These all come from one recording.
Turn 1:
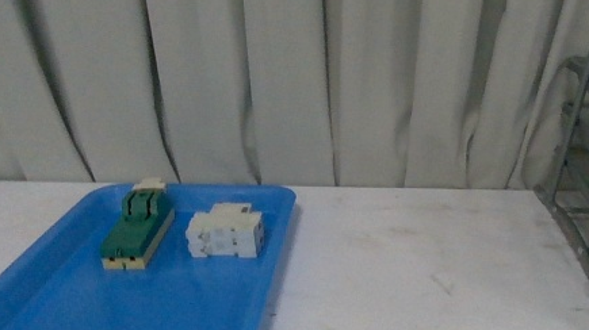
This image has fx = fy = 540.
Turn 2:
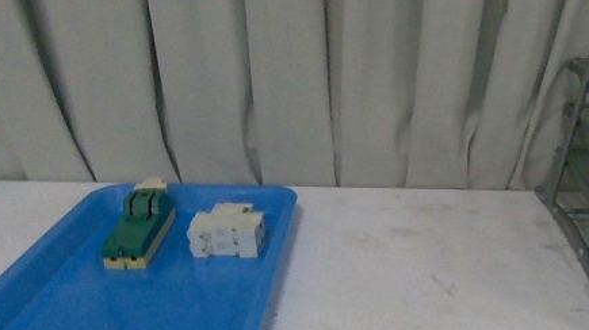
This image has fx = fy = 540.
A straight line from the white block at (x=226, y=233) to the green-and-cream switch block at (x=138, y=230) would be four inches long.
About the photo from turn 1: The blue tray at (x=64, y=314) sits twenty inches from the camera.
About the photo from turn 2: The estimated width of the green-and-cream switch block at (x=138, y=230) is two inches.
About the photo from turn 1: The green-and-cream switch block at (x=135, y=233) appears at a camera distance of twenty-three inches.
